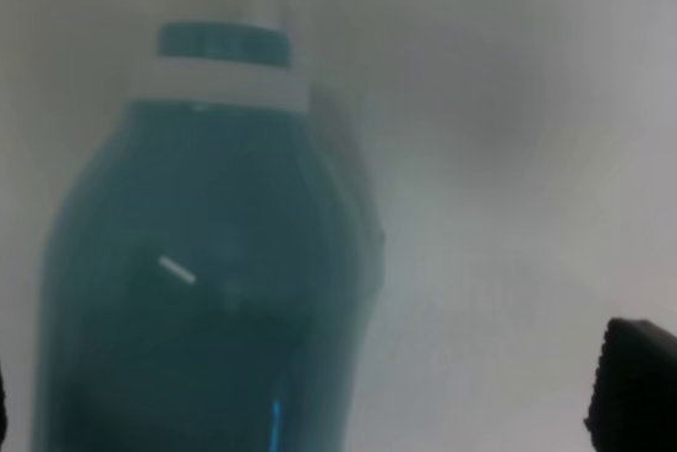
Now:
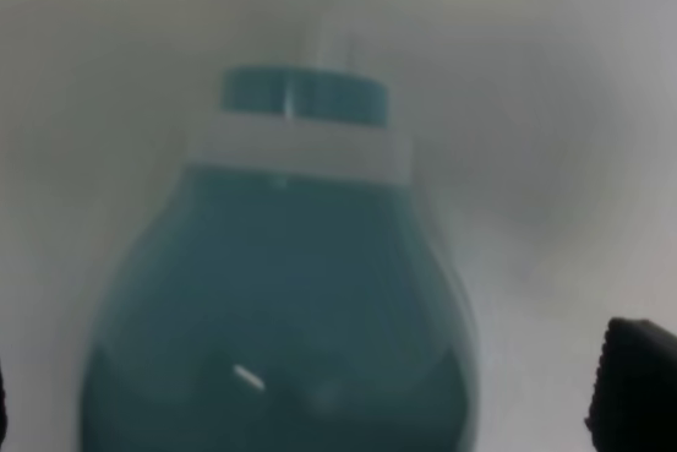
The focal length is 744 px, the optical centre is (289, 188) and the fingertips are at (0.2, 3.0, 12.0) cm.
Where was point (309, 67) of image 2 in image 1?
[230, 23]
